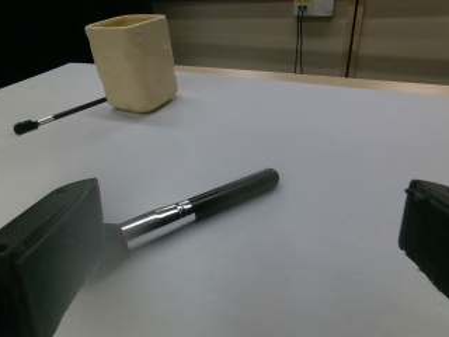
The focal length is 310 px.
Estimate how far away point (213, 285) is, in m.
0.181
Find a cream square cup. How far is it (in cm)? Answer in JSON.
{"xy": [129, 38], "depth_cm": 34.6}
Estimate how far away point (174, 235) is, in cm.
21.8
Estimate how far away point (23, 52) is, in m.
0.802
